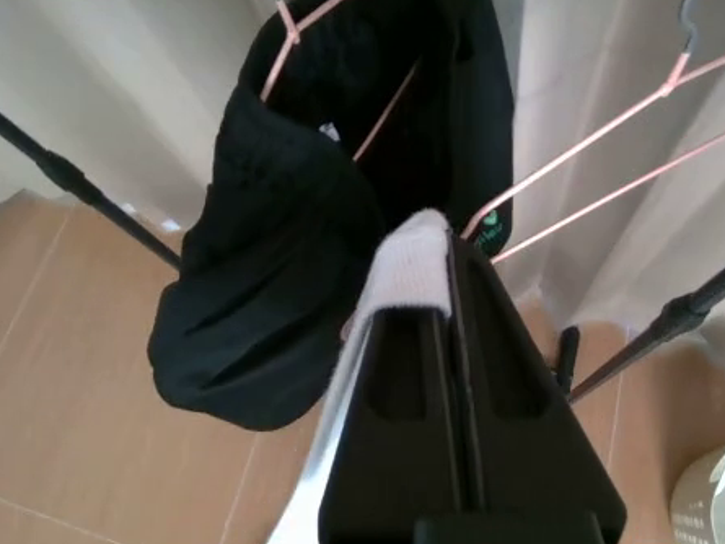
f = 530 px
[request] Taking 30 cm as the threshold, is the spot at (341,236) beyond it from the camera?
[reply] Yes
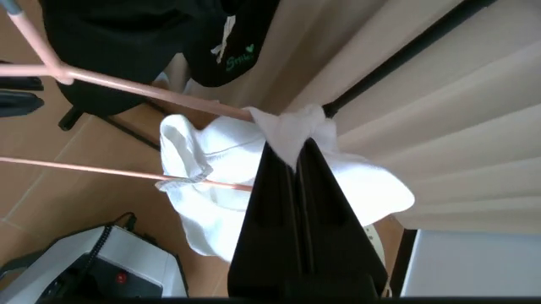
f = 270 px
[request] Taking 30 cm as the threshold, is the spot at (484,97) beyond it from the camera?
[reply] Yes
